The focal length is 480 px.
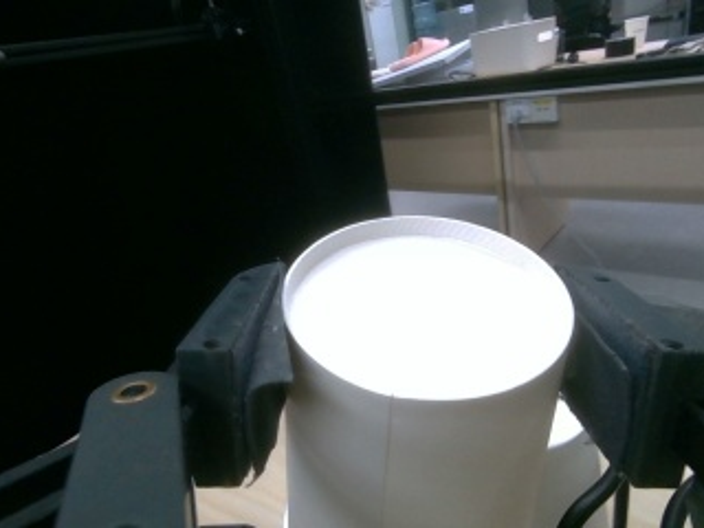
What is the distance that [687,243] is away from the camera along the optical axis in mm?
1700

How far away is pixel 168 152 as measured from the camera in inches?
47.20

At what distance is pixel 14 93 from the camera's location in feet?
3.169

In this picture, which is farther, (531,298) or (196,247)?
(196,247)

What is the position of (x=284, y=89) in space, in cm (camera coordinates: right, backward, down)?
(-17.2, -124.0, -45.1)

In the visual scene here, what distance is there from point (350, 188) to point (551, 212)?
36.84 inches

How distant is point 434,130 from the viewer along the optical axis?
1.716 m

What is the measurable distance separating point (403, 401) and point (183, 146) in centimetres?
127.2

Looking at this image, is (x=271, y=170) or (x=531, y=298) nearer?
(x=531, y=298)

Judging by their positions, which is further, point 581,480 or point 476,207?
point 476,207

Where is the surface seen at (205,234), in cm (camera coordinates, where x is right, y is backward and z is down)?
(-39.0, -129.7, -8.0)

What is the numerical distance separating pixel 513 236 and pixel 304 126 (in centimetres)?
86.9

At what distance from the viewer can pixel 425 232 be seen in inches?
4.29

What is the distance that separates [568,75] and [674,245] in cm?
108.7

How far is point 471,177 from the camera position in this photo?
5.638 ft

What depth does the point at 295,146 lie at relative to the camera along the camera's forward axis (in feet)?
4.265

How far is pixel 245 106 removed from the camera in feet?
4.282

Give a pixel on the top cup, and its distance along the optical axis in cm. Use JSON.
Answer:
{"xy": [425, 331], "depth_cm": 8.2}
